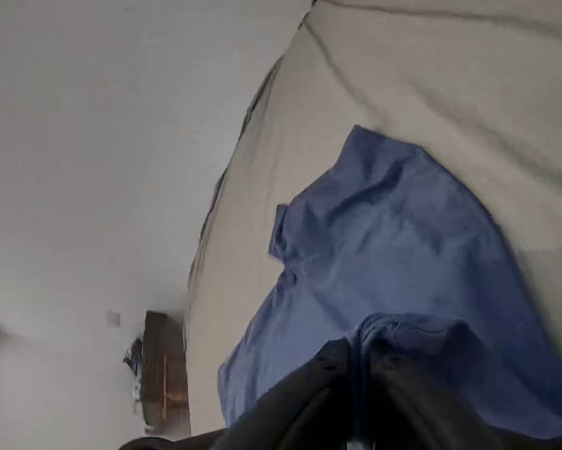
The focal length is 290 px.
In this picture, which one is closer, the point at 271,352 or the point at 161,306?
the point at 271,352

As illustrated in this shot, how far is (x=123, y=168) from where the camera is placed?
1.207 meters

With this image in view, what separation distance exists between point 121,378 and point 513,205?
2.885 m

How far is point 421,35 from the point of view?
26.2 cm

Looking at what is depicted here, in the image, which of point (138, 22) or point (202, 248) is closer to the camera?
point (138, 22)

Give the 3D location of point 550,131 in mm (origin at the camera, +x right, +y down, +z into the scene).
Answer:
(165, -62, 120)

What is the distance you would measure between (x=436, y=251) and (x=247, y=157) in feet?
2.631

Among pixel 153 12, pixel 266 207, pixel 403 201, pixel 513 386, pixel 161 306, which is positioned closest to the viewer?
pixel 513 386

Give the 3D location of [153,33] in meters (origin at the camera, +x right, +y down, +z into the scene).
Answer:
(-0.522, -0.690, 0.888)

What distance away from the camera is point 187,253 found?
1569 mm

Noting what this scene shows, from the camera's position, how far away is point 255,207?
676mm

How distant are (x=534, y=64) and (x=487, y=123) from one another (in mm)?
63

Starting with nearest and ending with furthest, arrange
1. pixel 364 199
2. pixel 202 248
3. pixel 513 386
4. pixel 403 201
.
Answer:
pixel 513 386, pixel 403 201, pixel 364 199, pixel 202 248

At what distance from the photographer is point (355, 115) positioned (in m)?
0.355

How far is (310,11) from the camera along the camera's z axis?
855mm

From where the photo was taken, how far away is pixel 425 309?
0.586 ft

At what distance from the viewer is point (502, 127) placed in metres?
0.156

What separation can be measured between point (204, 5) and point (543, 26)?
1090mm

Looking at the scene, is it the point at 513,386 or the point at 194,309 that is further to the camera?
the point at 194,309

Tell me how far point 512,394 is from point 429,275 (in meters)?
0.100

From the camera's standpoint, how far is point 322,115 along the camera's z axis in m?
0.452

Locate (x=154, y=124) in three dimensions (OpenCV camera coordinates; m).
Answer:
(-0.544, -0.405, 1.117)

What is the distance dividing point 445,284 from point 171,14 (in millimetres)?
1185
